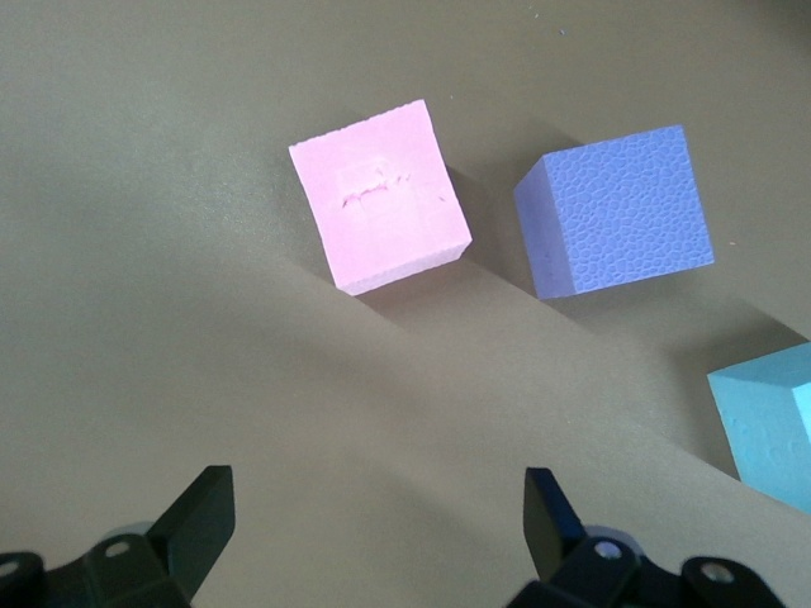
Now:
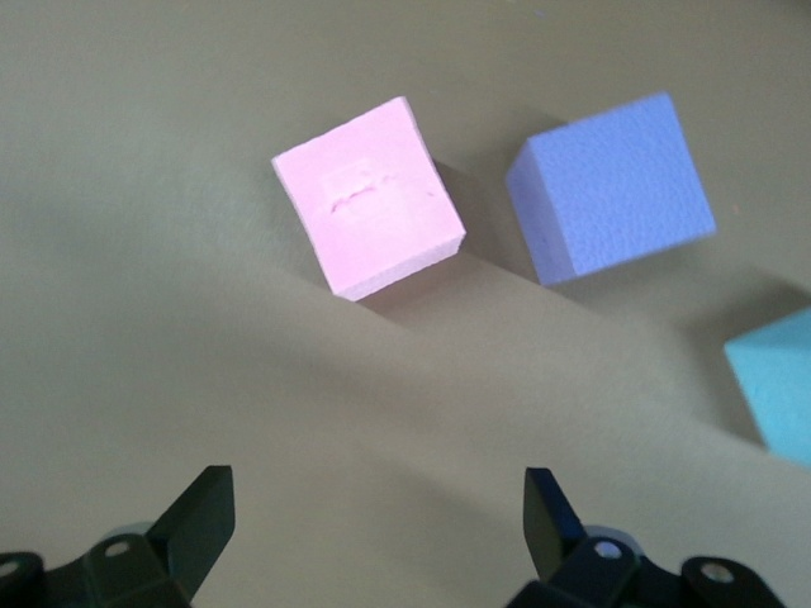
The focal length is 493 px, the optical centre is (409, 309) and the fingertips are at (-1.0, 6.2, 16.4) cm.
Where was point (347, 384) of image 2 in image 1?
[338, 377]
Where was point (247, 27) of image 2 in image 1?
[276, 8]
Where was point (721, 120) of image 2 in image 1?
[728, 158]
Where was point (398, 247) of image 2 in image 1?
[404, 248]
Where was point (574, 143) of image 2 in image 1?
[587, 165]
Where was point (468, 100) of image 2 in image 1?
[485, 110]
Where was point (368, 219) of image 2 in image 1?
[377, 217]
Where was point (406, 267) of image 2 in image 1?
[409, 268]
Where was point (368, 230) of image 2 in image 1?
[376, 228]
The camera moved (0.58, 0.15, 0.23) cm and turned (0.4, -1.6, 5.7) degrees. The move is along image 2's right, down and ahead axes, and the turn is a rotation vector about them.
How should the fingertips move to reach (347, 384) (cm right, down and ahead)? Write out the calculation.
Match in image 1: (338, 377)
Lens distortion: small
Corrected for the turn = (338, 377) rotated by (-0.4, 1.6, -5.7) degrees = (359, 386)
Disparity in x = 359 - 347 = 12 px
Pixels from centre = 359 - 409 = -50 px
Depth = (focal length × move right - pixels from centre × move ahead) / disparity = (493 × 0.58 - (-50) × 0.23) / 12 = (285.94 - (-11.5)) / 12 = 297.44 / 12 = 24.8 cm
Right of the camera = (x - centre x) × depth / focal length = (347 - 409) × 24.8 / 493 = -3.1 cm
Down from the camera = (y - centre y) × depth / focal length = (384 - 309) × 24.8 / 493 = 3.8 cm
From the fingertips = (right, down, depth) - fingertips = (-3.1, 3.8, 24.8) - (-1.0, 6.2, 16.4) = (-2.1, -2.4, 8.4) cm
Is that point where the fingertips would close? no
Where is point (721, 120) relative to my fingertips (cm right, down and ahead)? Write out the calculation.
Match in image 1: (728, 158)
Lens distortion: small
Corrected for the turn = (728, 158) rotated by (-0.4, 1.6, -5.7) degrees = (730, 127)
Disparity in x = 730 - 721 = 9 px, too small to triangulate
Depth ≈ 25.6 cm
Right of the camera ≈ 16.4 cm
Down from the camera ≈ -9.9 cm
From the fingertips = (right, down, depth) - fingertips = (16.4, -9.9, 25.6) - (-1.0, 6.2, 16.4) = (17.4, -16.1, 9.2) cm
Is that point where the fingertips would close? no
